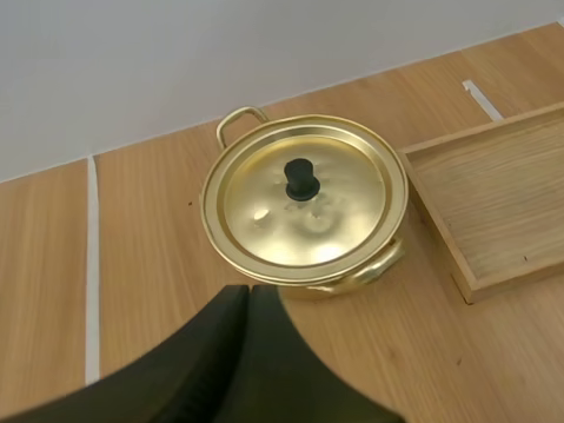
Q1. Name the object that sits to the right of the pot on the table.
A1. A shallow wooden tray is to the right of the pot.

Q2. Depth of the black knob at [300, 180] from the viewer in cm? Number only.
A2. 35.0

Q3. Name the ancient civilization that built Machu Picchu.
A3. The Inca

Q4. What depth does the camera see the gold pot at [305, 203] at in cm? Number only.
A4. 36.2

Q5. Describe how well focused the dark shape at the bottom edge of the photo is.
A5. Blurry and out of focus

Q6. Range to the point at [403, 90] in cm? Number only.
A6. 53.0

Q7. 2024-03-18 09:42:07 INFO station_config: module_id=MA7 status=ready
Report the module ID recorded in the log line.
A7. The module ID in the log line is MA7.

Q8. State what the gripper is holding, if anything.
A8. The gripper doesn't appear to be holding anything.

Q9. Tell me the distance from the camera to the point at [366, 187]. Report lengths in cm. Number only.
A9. 36.8

